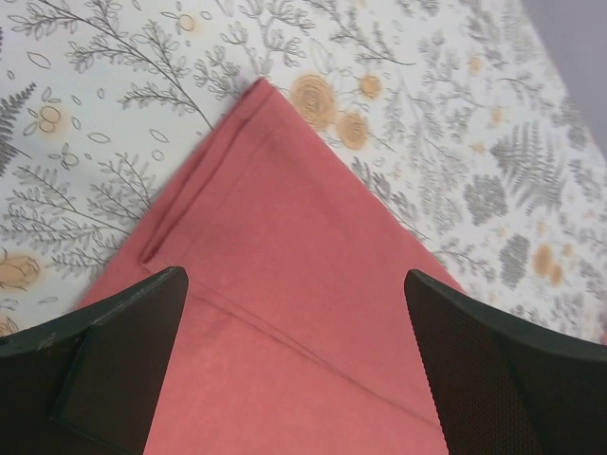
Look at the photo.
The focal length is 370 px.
Q: Which is at a greater distance from the camera, the spot at 22,194 or the spot at 581,418?
A: the spot at 22,194
Q: Estimate depth: the spot at 502,433. Give it in centimetres. Round it. Spell it out.
A: eight centimetres
Q: how much further back is the spot at 470,202 compared to the spot at 116,356
Give it in centimetres. Round it. Spell it out.
A: twenty-seven centimetres
Q: In this picture, how far from the camera is the spot at 263,421 (centimetres)? Round it. Spell it out.
A: twenty-seven centimetres
Q: Taking depth into account, what's the distance between the spot at 581,418 and the spot at 22,194 (centimetres)? Round it. Spell it out.
A: twenty-three centimetres
Q: Tell me the distance between the camera and the spot at 190,404. Give it in centimetres. Round it. Spell it out.
A: twenty-four centimetres
